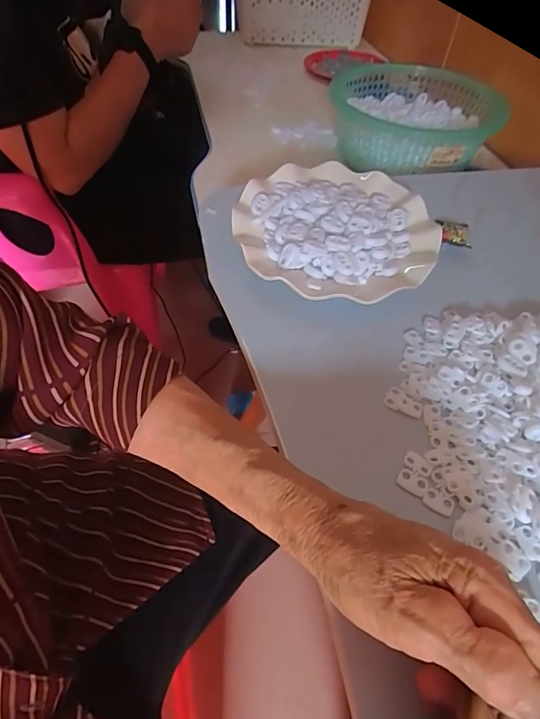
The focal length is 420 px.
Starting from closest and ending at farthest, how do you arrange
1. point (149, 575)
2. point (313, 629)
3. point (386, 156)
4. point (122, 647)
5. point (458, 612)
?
point (458, 612)
point (122, 647)
point (149, 575)
point (386, 156)
point (313, 629)

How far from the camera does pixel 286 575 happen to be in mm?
797

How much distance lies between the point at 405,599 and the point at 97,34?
103.0cm

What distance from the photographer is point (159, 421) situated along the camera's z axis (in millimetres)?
253

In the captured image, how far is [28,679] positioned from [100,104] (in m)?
0.909

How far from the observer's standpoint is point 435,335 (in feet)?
1.086

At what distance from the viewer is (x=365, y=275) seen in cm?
34.7

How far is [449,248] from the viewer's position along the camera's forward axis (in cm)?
39.9

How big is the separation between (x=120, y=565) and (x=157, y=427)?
192 mm

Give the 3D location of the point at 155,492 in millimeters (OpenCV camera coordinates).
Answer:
(-114, 134, 424)

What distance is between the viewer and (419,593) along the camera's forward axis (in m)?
0.164

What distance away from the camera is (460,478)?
0.261 meters

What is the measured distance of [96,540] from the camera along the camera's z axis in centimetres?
37.0

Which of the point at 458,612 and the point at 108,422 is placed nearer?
the point at 458,612

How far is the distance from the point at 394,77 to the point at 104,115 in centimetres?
56.4

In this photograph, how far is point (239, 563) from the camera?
429 millimetres

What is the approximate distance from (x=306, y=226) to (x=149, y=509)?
30.5 centimetres

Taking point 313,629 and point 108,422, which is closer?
point 108,422

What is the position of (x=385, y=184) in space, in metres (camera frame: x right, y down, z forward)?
(0.112, -0.170, 0.409)

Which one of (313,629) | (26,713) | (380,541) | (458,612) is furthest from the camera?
(313,629)

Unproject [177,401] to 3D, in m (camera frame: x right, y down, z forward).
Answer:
(-0.056, 0.026, 0.258)

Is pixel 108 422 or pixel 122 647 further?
pixel 122 647

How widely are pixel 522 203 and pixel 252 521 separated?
17.16 inches
